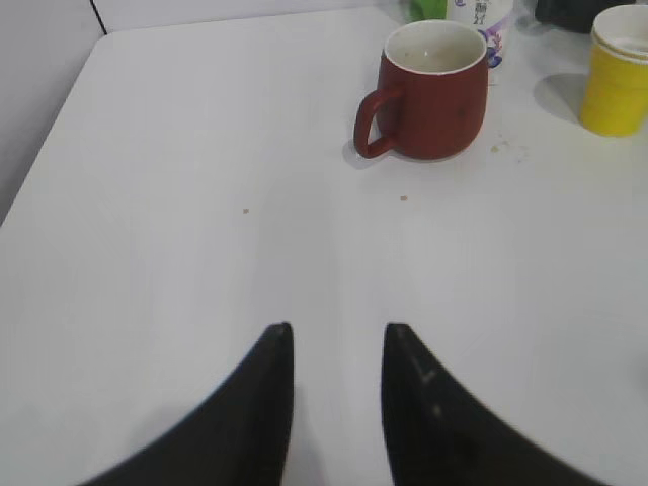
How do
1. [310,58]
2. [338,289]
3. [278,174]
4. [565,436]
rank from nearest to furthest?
1. [565,436]
2. [338,289]
3. [278,174]
4. [310,58]

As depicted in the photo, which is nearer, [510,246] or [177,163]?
[510,246]

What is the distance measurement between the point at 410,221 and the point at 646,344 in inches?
6.34

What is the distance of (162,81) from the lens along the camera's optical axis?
524mm

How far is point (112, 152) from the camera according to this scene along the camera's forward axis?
1.477 feet

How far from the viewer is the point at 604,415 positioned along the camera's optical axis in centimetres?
26.3

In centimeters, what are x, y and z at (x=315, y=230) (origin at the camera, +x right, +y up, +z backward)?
(-0.6, -0.3, -36.8)

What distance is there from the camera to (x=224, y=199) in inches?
15.67

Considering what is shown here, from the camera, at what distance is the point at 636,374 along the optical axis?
276 millimetres

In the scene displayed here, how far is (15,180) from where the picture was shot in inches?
19.77

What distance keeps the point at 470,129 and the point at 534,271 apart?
0.423 ft

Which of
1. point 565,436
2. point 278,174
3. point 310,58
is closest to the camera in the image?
point 565,436

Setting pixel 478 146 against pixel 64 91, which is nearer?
pixel 478 146

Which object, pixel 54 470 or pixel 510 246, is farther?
pixel 510 246

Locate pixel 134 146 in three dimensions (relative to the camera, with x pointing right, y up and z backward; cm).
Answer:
(-17.2, 7.3, -45.4)

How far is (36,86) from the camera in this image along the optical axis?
1.693ft

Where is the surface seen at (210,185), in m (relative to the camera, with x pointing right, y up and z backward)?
(-0.094, 0.034, -0.411)

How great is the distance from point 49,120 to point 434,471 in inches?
22.78

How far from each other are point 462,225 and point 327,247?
0.099 metres

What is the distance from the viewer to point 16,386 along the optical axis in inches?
11.87

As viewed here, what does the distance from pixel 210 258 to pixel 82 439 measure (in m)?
0.134

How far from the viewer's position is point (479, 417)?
0.258ft
